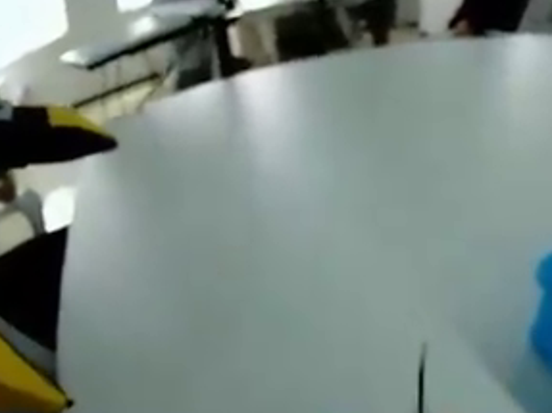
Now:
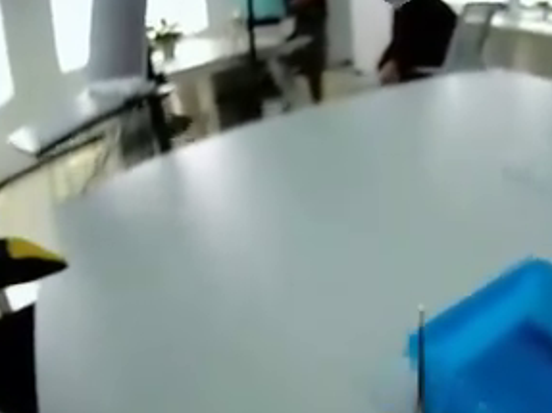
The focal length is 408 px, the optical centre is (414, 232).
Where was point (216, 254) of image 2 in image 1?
[284, 171]
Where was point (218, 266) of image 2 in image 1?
[286, 182]
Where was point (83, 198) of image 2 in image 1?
[137, 115]
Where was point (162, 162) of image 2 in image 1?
[223, 85]
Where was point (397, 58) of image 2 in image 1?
[469, 18]
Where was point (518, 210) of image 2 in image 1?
out of view
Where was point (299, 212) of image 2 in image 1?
[380, 137]
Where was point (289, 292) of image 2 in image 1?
[370, 215]
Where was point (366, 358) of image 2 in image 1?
[462, 293]
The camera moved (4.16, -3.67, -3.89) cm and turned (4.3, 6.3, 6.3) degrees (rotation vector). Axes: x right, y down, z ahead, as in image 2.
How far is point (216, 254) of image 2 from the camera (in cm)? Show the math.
In image 1: (284, 171)
Lens distortion: too large to triangulate
Depth by eye ≈ 37.9 cm
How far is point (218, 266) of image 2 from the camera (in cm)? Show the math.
In image 1: (286, 182)
Lens distortion: too large to triangulate
Depth by eye ≈ 36.4 cm
